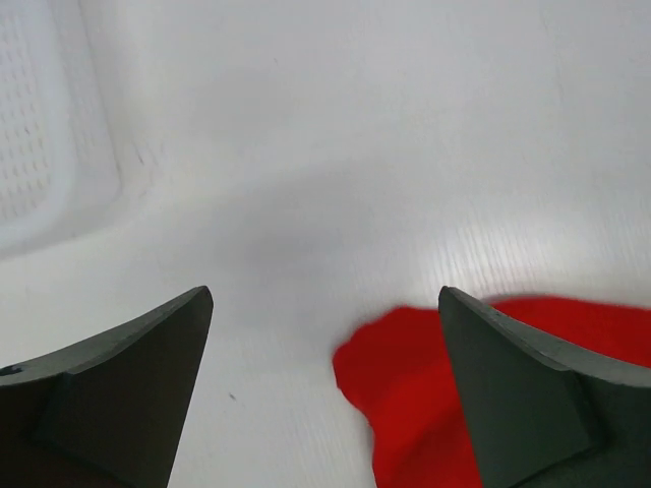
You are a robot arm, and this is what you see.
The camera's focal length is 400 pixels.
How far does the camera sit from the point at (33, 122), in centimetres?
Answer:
33.3
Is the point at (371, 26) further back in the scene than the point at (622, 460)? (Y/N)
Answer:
Y
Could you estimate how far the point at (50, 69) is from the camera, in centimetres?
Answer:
32.5
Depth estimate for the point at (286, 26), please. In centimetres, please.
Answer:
30.6
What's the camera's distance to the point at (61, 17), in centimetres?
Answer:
32.0
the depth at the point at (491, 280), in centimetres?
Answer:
28.7
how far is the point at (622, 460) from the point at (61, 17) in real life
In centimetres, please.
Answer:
42.9
